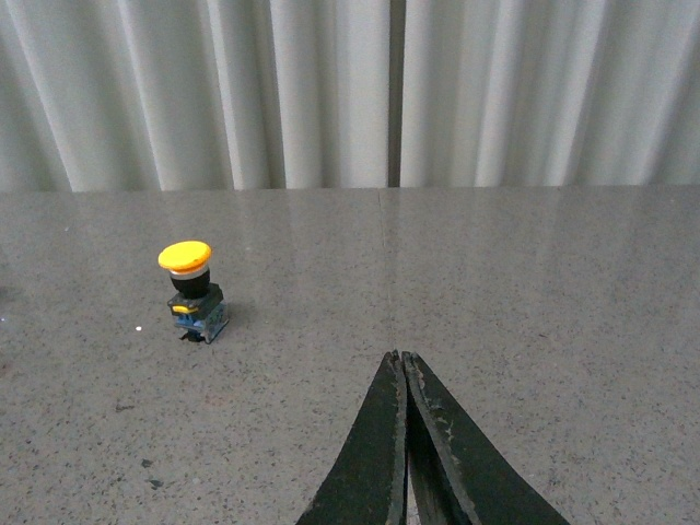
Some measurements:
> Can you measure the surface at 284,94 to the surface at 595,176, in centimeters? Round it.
around 50cm
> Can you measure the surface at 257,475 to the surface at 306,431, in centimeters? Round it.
around 4cm
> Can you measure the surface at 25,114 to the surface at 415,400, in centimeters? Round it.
around 82cm
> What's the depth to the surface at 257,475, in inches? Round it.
around 10in
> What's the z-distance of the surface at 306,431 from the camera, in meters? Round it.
around 0.28m
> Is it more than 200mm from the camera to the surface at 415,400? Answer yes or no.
no
